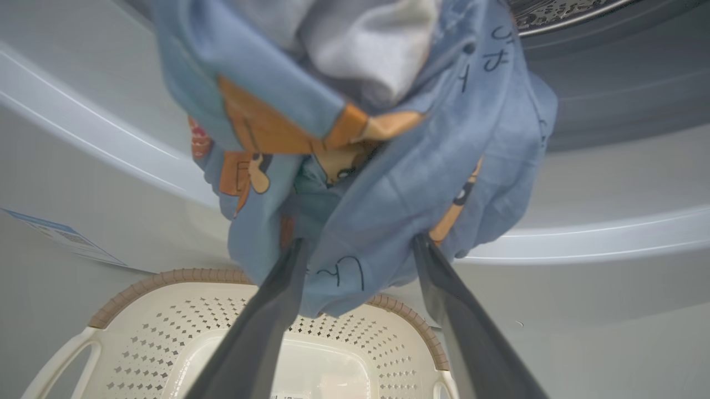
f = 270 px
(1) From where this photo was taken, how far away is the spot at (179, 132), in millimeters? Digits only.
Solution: 161
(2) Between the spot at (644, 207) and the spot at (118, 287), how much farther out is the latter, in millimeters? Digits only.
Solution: 149
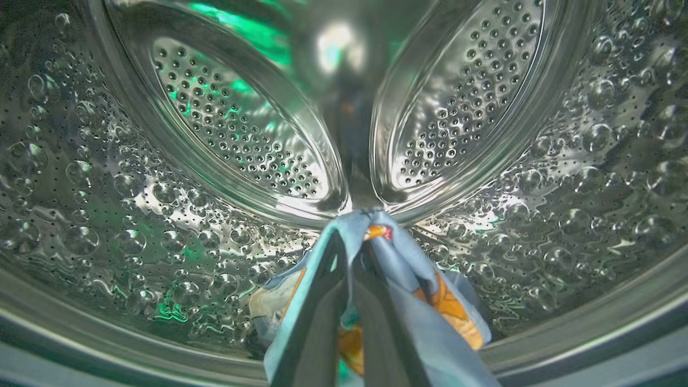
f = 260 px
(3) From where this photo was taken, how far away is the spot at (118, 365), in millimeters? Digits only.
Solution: 138
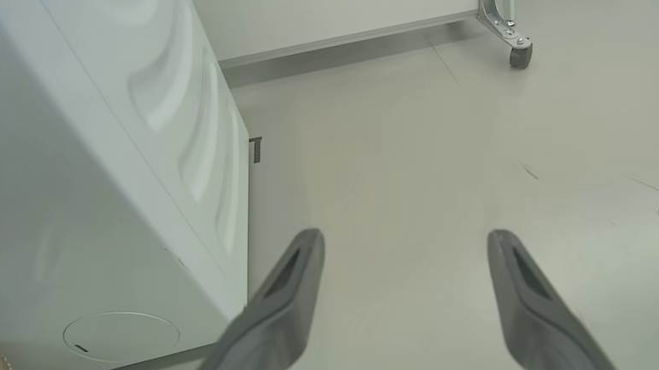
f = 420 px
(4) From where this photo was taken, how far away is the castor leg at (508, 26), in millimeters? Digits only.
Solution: 979
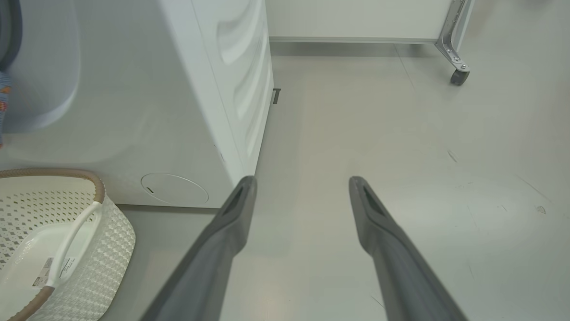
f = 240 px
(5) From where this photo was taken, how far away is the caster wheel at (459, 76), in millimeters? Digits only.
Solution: 768
